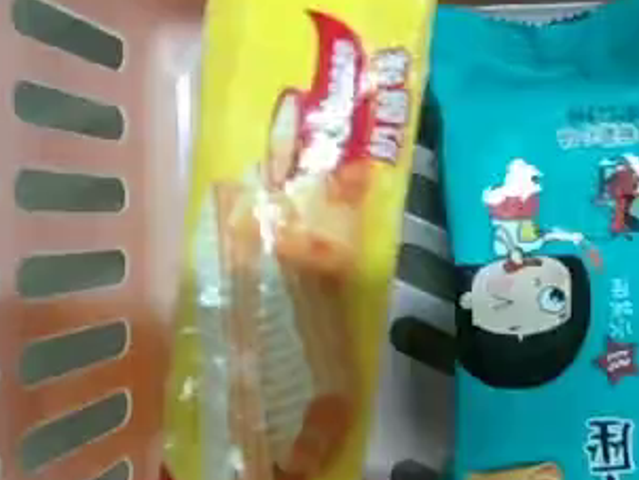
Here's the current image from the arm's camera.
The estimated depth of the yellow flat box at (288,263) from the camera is 4.5 in.
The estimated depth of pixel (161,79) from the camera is 8.2 in.
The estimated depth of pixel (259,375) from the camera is 4.5 in.
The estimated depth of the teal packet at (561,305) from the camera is 6.5 in.
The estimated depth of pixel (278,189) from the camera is 4.5 in.
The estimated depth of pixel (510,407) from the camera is 6.6 in.
